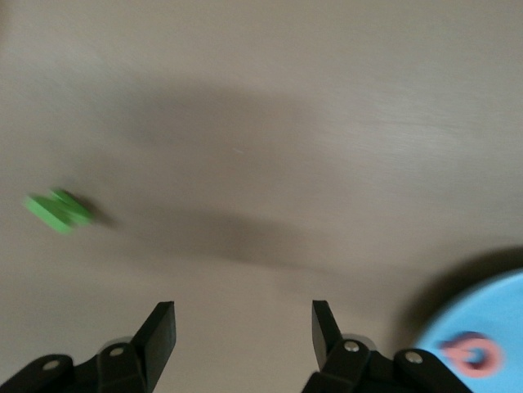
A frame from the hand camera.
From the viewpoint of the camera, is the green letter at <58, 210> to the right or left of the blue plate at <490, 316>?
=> left
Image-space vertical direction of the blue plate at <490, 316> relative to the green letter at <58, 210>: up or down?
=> down
